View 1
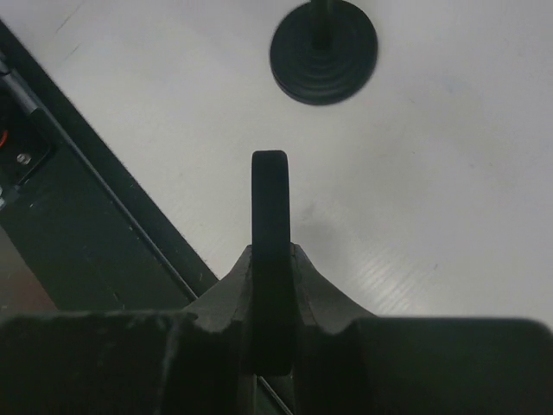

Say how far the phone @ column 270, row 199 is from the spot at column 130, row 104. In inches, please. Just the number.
13.7

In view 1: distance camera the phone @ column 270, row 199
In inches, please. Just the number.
4.6

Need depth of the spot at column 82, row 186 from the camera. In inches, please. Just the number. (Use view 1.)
15.4

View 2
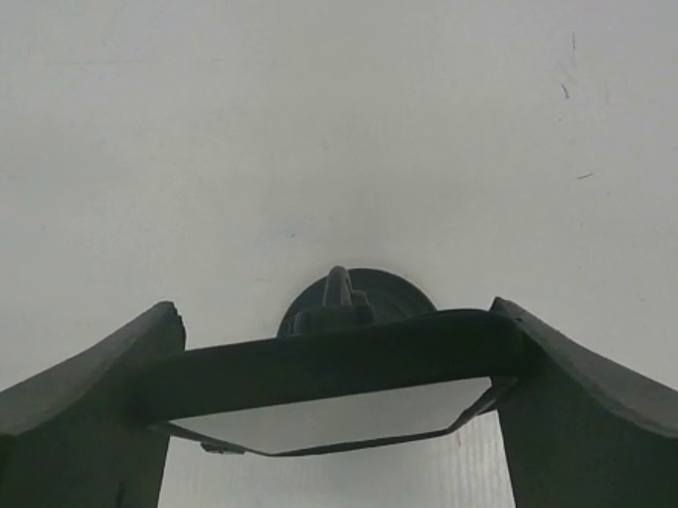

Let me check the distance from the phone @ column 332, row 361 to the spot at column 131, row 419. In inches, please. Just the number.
1.5

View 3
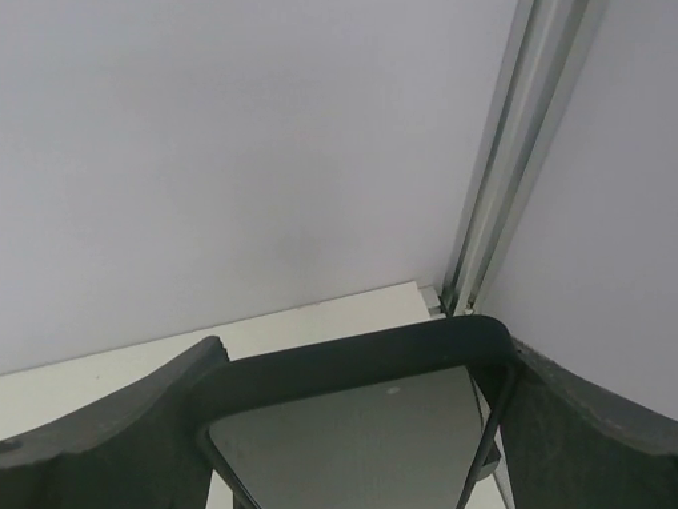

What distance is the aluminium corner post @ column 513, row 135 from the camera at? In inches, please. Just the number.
12.5

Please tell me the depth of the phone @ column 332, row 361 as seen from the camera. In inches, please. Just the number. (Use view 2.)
4.3

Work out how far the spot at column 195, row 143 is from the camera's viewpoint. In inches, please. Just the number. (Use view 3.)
11.5

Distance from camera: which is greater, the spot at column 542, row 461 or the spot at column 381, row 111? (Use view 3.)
spot at column 381, row 111

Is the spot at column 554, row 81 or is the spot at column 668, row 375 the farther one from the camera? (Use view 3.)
spot at column 554, row 81

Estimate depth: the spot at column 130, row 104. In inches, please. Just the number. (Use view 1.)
15.5

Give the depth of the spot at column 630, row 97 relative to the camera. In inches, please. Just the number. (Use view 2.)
16.6

